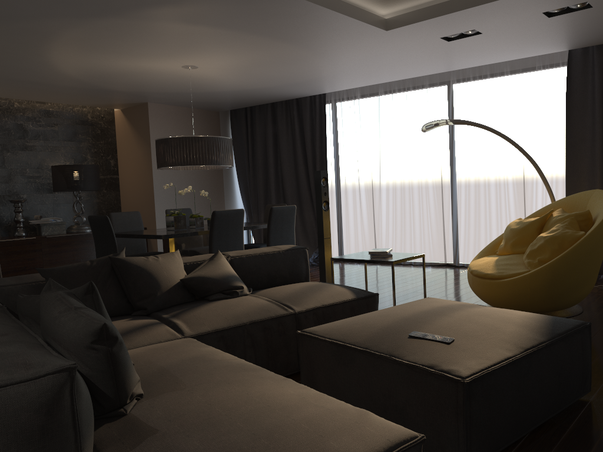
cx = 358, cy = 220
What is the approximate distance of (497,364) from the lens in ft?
6.65

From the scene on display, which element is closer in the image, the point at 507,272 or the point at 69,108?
the point at 507,272

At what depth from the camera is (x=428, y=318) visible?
2.52 m

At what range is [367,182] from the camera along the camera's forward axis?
7642 mm

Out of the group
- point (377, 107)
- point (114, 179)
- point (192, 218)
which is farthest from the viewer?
point (114, 179)

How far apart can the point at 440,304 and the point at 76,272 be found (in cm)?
204

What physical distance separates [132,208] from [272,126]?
8.21 feet

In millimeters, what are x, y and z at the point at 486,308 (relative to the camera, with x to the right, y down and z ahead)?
(688, 469, 2780)

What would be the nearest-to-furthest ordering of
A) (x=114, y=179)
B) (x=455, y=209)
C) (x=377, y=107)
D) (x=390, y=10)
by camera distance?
(x=390, y=10), (x=455, y=209), (x=377, y=107), (x=114, y=179)

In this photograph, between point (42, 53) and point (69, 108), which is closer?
point (42, 53)

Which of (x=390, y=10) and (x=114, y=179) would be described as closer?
(x=390, y=10)

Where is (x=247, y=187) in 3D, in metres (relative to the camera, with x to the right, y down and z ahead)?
(-1.90, -0.57, 8.84)

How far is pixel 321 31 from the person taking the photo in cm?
456

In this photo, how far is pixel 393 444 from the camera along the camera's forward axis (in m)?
1.41

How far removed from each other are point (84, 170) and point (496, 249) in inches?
220

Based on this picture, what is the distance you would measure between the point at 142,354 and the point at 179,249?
131 inches

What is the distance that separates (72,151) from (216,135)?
2.12 metres

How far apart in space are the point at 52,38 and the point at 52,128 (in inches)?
134

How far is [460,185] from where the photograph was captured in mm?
6873

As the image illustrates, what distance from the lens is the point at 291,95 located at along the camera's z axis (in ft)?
24.5

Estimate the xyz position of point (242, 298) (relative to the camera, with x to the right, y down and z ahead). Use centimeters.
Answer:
(-72, 48, 322)

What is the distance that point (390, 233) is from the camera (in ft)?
24.7

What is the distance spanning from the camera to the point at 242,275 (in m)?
3.67
